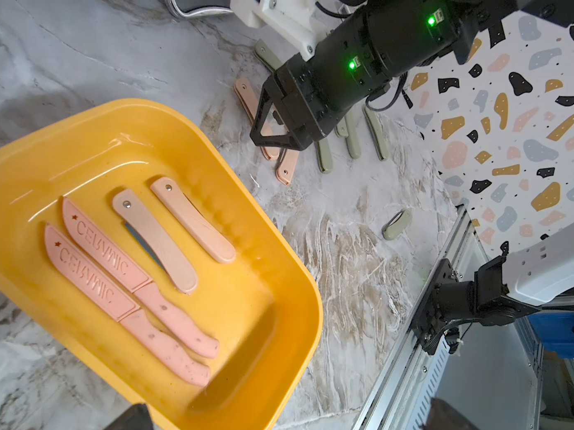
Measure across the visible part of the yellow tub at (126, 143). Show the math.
Real span ≈ 16.2 cm
Edge pixels: (75, 353), (232, 171)
Span in the image = sqrt((232 - 75)^2 + (353 - 171)^2) = 240 px
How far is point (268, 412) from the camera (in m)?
0.221
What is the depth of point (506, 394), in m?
0.664
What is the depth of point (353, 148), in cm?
45.0
